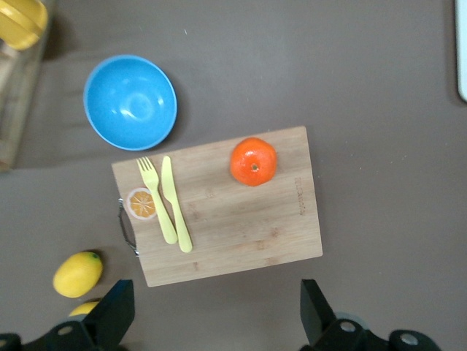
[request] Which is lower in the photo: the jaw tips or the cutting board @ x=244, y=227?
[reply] the jaw tips
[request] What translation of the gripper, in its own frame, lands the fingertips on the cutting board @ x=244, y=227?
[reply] right by 2.4 centimeters, down by 5.2 centimeters, forward by 33.2 centimeters
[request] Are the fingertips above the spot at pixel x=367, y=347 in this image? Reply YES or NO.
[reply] YES
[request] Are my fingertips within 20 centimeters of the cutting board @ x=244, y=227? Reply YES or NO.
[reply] NO
